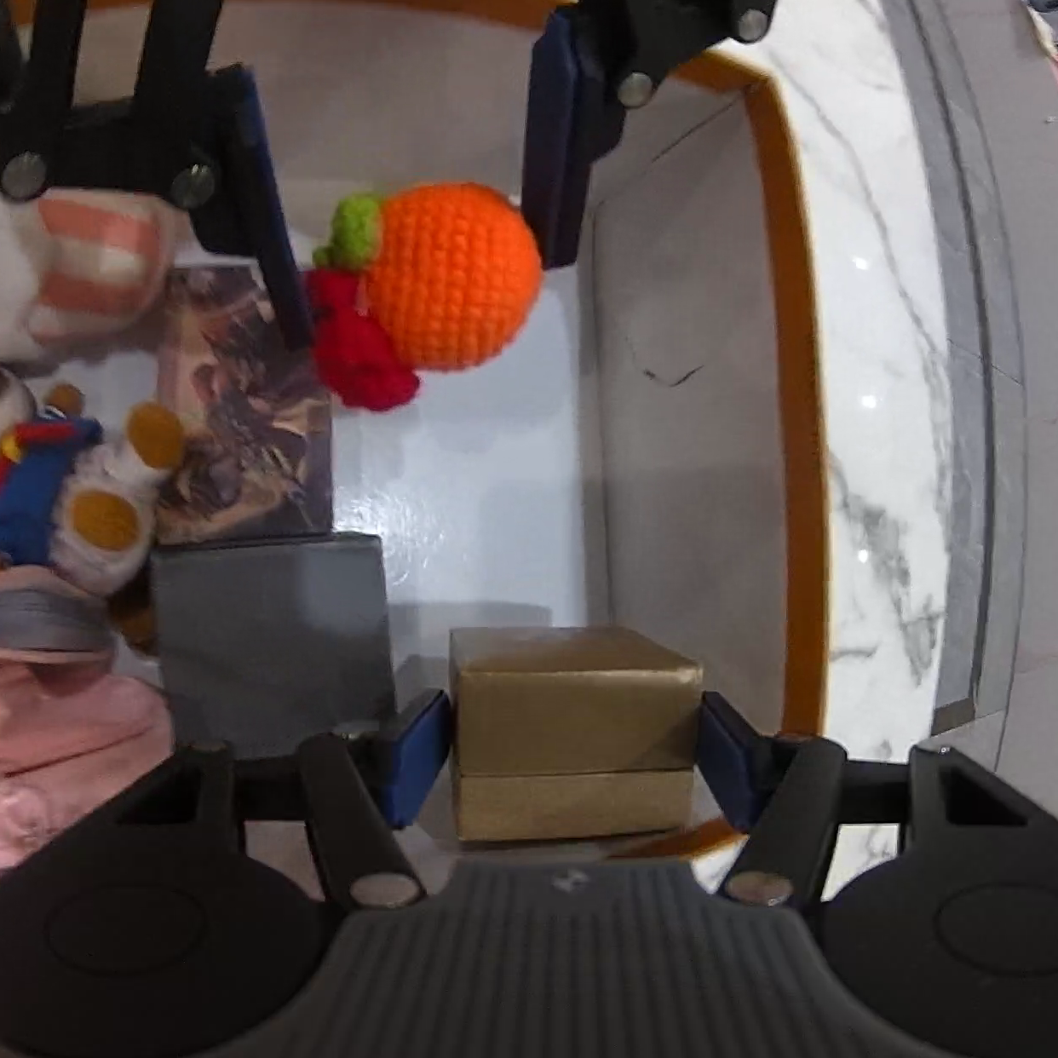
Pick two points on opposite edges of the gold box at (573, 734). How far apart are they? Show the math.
Physical size ≈ 5.0 cm
Endpoints: (453, 737), (694, 733)
Apparent size = √((694 - 453)² + (737 - 733)²) = 241 px
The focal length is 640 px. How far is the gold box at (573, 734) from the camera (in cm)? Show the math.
Depth = focal length · physical size / apparent size = 640 · 5.0 / 241 = 13.3 cm
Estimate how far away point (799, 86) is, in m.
0.301
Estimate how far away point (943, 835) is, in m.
0.061
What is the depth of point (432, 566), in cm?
22.2
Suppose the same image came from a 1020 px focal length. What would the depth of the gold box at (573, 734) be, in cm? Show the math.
Depth = focal length · physical size / apparent size = 1020 · 5.0 / 241 = 21.2 cm
